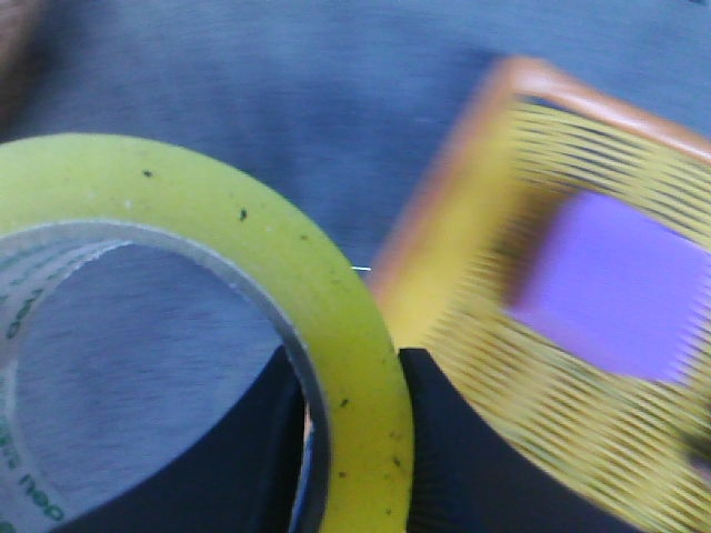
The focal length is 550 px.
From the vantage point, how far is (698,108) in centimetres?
34.6

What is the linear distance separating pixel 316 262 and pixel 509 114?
22.1cm

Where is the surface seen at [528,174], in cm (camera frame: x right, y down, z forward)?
(9.3, -4.2, 29.0)

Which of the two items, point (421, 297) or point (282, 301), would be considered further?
point (421, 297)

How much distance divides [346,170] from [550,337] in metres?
0.151

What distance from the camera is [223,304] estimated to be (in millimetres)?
308

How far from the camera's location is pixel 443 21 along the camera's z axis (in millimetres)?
365

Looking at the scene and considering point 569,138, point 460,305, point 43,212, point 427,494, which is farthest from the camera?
point 460,305

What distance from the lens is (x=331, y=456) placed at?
0.087m

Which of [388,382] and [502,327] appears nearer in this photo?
[388,382]

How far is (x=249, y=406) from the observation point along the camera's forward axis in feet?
0.285

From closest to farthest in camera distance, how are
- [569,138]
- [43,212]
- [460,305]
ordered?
[43,212], [569,138], [460,305]

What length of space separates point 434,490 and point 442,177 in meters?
0.208

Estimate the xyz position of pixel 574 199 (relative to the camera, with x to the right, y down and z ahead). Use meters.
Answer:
(0.103, -0.025, 0.255)

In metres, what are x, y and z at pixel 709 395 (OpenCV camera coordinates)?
(0.188, 0.075, 0.290)

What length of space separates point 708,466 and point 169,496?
0.309 m

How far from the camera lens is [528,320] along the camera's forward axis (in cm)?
27.0

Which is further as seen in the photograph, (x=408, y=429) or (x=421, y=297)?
(x=421, y=297)

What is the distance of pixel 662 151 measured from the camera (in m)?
0.273

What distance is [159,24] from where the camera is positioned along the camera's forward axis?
355 millimetres

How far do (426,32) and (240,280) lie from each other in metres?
0.320

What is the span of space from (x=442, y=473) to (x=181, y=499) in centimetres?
3.2

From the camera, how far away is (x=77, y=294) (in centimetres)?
30.9
